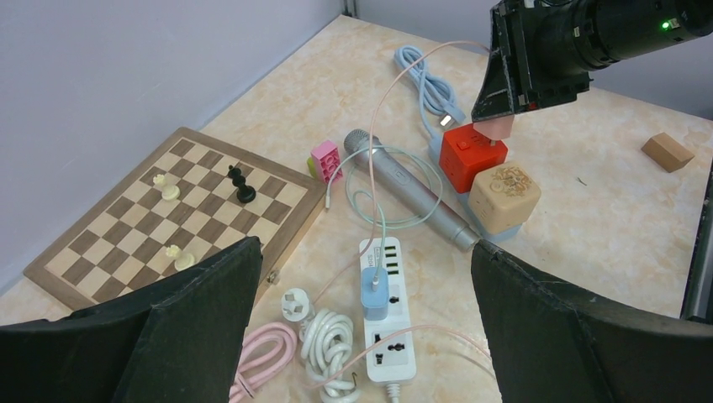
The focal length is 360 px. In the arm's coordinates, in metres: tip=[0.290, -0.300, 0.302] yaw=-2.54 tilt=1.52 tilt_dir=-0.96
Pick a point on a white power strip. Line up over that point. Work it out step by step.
White power strip: at (392, 358)
Going straight down, the gripper lands at: (388, 379)
Offset right in the picture ≈ 0.004 m
Offset up in the picture ≈ 0.019 m
Picture right, in the arm's axes = (cos(yaw), sin(yaw)) = (cos(-2.54), sin(-2.54)) = (-0.824, -0.566)
Picture up, in the arm's axes = (-sin(yaw), cos(yaw)) = (0.566, -0.824)
Move = offset right × picture right + offset up × picture up = 0.004 × (-0.824, -0.566) + 0.019 × (0.566, -0.824) = (0.007, -0.018) m
Target = tip + move = (0.290, -0.300) + (0.007, -0.018) = (0.297, -0.318) m
Distance to move = √(0.007² + (-0.018)²) = 0.019 m
Lined up before the move (within 0.02 m)? 0.019 < 0.02, so yes
